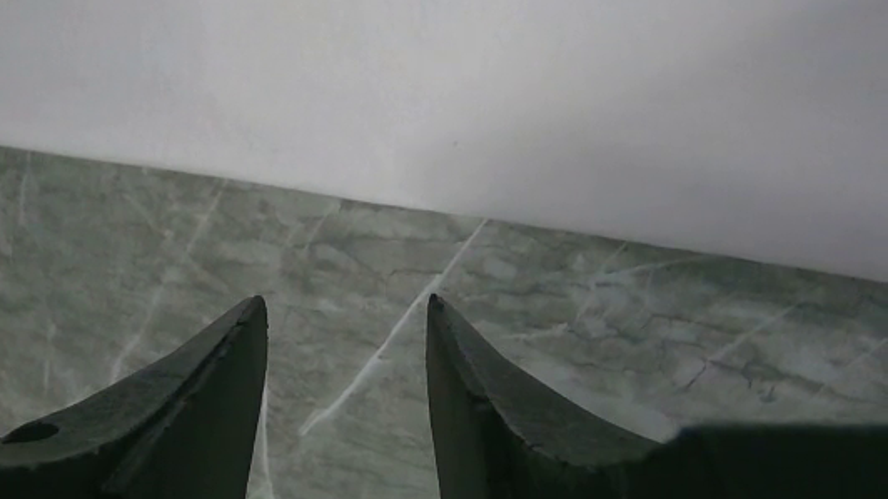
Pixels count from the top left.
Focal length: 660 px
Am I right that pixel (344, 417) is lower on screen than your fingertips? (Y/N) Y.
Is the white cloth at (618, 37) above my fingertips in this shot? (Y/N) Y.
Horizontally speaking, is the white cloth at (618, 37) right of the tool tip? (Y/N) Y.
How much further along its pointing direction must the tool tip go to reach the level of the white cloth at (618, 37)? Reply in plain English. Measured along the approach axis, the fingertips are short of the white cloth at (618, 37) by 58 millimeters.
